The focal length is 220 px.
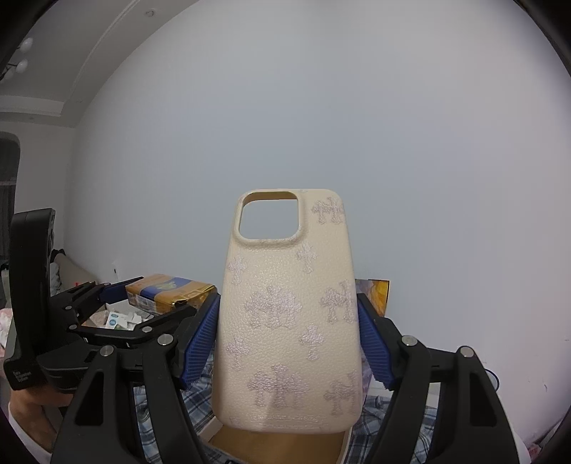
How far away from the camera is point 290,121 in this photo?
1.599 ft

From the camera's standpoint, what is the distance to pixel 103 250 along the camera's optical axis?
929 mm

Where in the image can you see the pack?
[168, 289]

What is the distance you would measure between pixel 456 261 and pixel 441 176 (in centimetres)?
17.9

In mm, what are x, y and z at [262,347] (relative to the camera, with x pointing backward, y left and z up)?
(-92, 10, -50)

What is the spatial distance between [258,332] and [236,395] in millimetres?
33

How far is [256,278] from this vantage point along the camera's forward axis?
112 millimetres

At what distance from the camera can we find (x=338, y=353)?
8.7 centimetres

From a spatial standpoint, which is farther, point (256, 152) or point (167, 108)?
point (167, 108)

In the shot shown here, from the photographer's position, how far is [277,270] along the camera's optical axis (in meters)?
0.113

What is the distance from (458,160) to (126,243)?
119.4 centimetres

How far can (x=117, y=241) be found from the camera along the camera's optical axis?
2.742 feet

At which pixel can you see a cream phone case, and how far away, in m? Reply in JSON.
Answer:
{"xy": [289, 307], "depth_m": 0.102}

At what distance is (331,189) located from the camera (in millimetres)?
455

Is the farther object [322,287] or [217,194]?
[217,194]

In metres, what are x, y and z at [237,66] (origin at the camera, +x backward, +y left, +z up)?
(-0.546, 0.154, 0.565)

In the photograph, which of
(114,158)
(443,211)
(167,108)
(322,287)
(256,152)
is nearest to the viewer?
(322,287)

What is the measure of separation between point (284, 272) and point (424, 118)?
0.490 meters

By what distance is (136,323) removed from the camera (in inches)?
20.38
